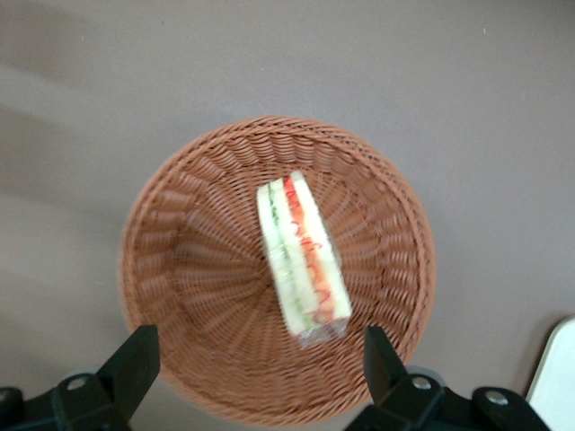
1. Which ways, and how much each, should the gripper shift so its fingertips land on the sandwich?
right 0.9 inches, up 0.1 inches and forward 4.3 inches
2. Figure out whether the basket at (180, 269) lies left or right of the hand.
left
3. Advance the TCP 17 inches along its approach direction: would it remain short of the basket? Answer yes or no.
no
